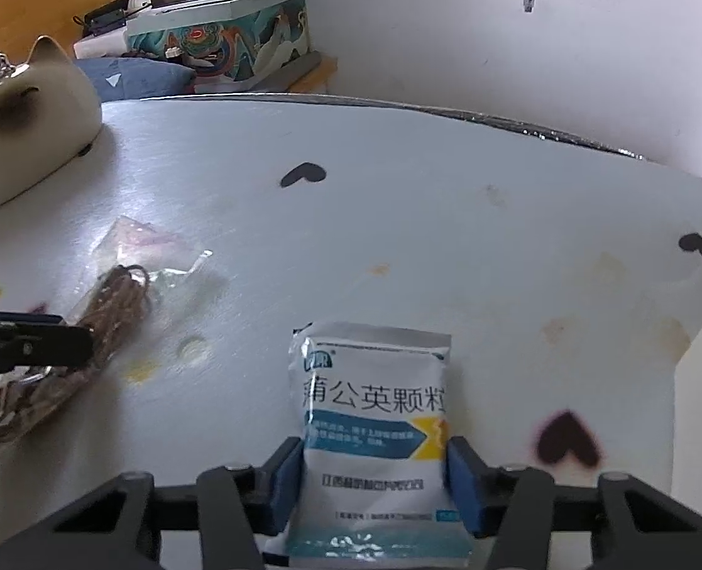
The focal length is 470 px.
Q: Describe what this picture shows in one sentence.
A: A gripper with two jaws holds a small white and blue packet with Chinese writing over a pale, stained table, with a clear plastic wrapper of brown stringy material to the left.
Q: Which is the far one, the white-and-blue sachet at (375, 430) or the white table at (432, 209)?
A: the white table
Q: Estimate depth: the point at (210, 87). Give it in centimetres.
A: 95.5 centimetres
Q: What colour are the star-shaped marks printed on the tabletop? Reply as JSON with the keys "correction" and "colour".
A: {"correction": "The marks are heart-shaped, not star-shaped.", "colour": "dark, nearly black"}
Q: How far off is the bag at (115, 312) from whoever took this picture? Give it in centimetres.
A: 21.9 centimetres
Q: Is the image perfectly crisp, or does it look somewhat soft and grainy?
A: It looks somewhat soft and grainy, with fine details smeared.
